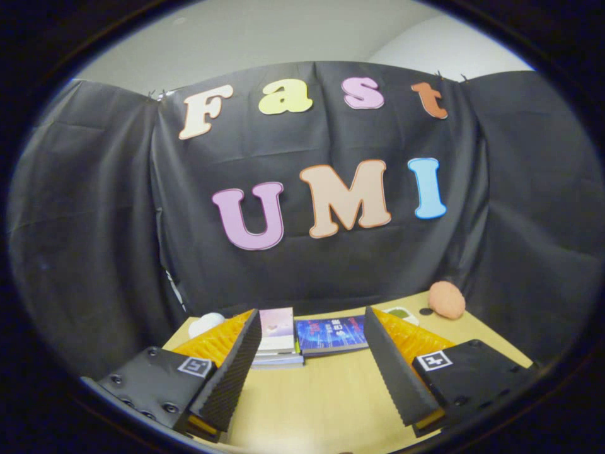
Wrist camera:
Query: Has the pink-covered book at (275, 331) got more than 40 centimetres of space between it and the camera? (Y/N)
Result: Y
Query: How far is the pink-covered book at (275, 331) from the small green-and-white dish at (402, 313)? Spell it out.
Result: forty-three centimetres
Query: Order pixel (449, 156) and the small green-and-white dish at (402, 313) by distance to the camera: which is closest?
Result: the small green-and-white dish at (402, 313)
